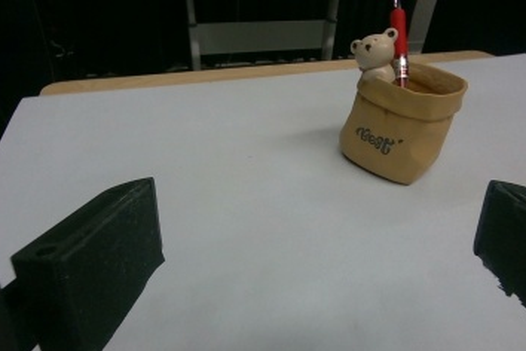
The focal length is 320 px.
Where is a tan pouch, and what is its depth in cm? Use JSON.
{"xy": [393, 136], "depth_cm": 24.0}
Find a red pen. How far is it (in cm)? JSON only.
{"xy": [397, 17], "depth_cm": 25.6}
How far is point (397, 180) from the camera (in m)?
0.258
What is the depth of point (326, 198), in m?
0.245
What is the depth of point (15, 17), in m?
1.037
